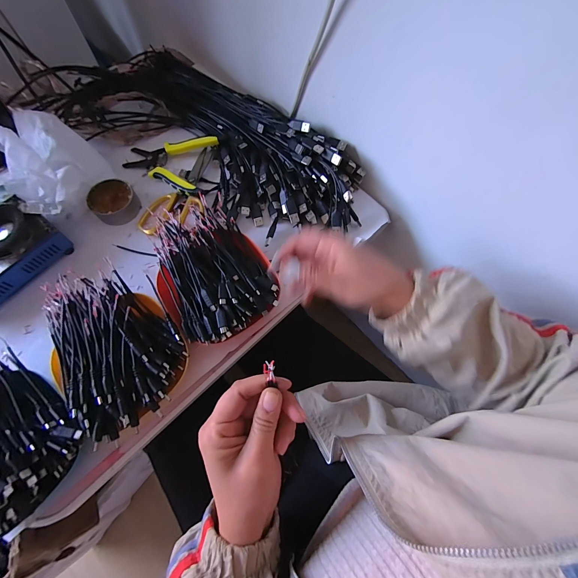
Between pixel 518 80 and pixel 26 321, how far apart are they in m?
0.610

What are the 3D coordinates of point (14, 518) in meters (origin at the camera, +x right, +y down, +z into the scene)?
(-0.255, 0.213, 0.273)

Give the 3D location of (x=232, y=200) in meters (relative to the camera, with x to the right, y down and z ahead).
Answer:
(-0.084, -0.133, 0.442)

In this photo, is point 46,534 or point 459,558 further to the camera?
point 46,534

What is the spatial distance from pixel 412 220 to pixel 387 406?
273 millimetres

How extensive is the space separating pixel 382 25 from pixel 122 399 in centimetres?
46.8

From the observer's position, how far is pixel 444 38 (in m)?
0.273

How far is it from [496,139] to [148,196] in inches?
18.39

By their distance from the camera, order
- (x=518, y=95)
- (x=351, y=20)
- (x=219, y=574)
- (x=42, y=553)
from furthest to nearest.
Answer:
(x=42, y=553), (x=351, y=20), (x=518, y=95), (x=219, y=574)

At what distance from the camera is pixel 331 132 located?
1.485ft

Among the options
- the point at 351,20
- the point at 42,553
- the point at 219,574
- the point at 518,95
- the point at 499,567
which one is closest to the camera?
the point at 499,567

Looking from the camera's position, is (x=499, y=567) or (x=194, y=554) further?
(x=194, y=554)

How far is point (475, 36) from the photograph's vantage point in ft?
0.842

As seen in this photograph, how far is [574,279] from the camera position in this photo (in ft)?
1.093

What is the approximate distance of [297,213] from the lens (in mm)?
417

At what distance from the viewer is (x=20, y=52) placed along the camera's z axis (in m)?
0.467

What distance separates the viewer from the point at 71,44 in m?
0.548

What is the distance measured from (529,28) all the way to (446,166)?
147mm

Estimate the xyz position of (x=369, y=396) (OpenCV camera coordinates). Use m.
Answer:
(0.107, 0.143, 0.391)

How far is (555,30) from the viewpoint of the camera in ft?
0.720

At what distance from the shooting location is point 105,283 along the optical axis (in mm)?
357

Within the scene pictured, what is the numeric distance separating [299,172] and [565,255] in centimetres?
33.9

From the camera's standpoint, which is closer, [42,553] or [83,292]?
[83,292]
